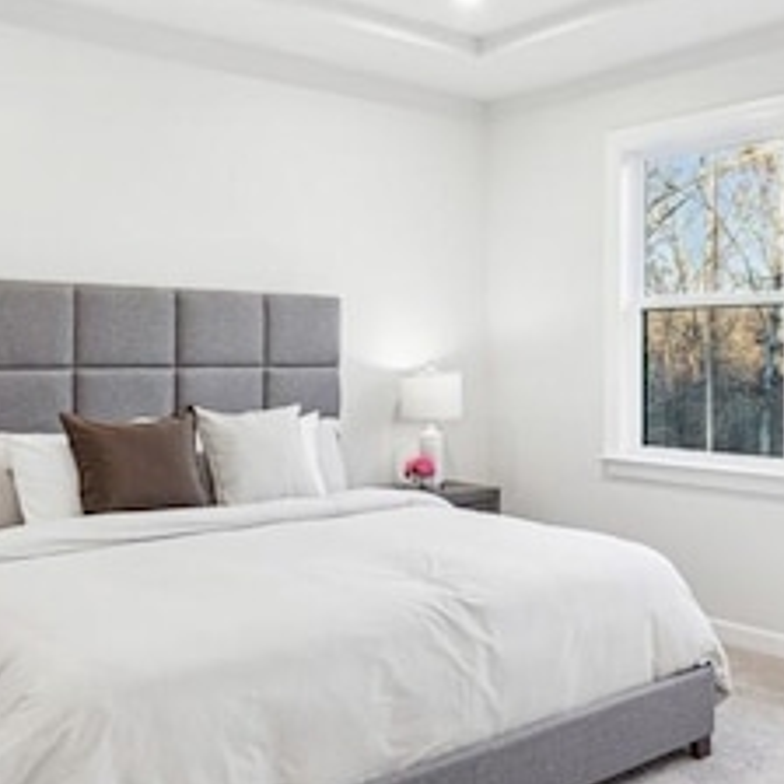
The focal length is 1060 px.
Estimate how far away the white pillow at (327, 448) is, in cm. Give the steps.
Endpoints: (317, 412), (329, 493)
Actual size: about 33.3 cm
Apparent size = sqrt((329 - 317)^2 + (493 - 412)^2) = 82 px
Distance = focal length * actual size / apparent size = 1060 * 33.3 / 82 = 430.5 cm
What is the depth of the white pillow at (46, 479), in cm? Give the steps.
Endpoints: (38, 435), (52, 522)
Actual size: about 28.8 cm
Apparent size = sqrt((52 - 38)^2 + (522 - 435)^2) = 88 px
Distance = focal length * actual size / apparent size = 1060 * 28.8 / 88 = 346.9 cm
